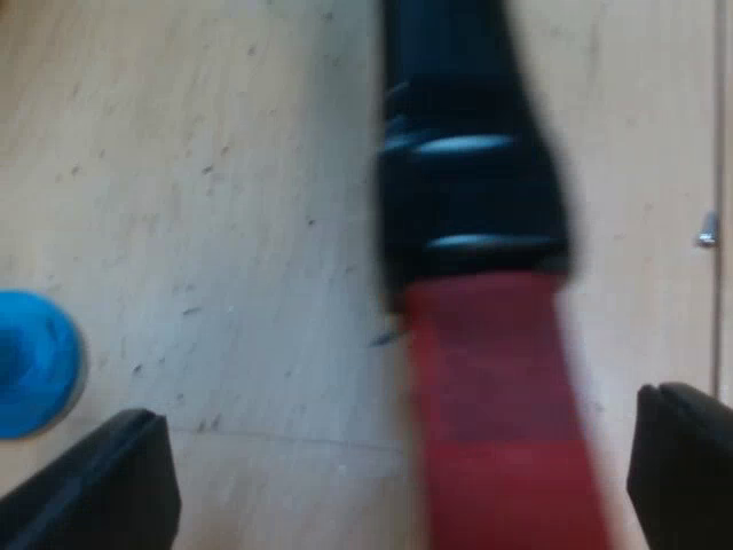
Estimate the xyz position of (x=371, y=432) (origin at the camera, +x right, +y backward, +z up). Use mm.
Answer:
(-1, -229, -46)

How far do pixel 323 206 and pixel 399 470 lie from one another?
9.7 cm

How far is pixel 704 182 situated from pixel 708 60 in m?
0.050

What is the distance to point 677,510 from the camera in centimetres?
10.4

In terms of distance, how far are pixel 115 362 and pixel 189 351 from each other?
2.6 cm

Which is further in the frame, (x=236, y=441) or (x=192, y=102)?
(x=192, y=102)

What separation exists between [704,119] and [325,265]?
147mm

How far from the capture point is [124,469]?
100 mm

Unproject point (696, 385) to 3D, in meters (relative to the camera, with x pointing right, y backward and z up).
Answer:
(0.104, -0.228, -0.030)

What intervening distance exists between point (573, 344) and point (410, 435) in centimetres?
6.3

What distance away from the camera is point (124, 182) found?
0.259 metres

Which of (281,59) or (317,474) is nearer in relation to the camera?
(317,474)

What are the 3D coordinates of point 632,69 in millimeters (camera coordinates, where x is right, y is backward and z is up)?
(96, -261, 83)

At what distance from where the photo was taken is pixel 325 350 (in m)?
0.238

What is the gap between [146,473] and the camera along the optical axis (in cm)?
10.7

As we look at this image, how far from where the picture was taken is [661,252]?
0.241 metres

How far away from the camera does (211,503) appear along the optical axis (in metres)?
0.225

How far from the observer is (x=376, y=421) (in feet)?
0.755

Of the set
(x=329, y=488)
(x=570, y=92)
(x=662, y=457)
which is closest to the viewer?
(x=662, y=457)

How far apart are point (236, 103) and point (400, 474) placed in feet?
0.493

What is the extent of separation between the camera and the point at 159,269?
0.249 meters

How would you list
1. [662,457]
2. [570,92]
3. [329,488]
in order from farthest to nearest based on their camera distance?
1. [570,92]
2. [329,488]
3. [662,457]

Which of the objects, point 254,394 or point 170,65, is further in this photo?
point 170,65
